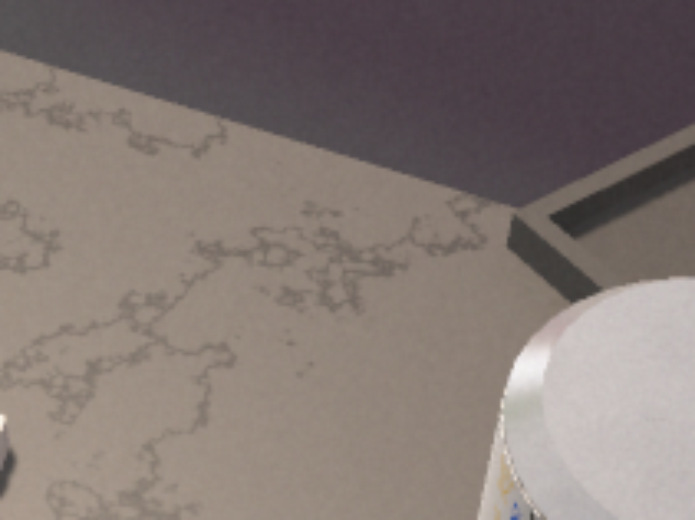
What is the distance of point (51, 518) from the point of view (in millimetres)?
336

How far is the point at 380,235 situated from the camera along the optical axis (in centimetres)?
40.6

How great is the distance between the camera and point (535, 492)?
0.187 m

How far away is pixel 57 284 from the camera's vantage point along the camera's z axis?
387 millimetres
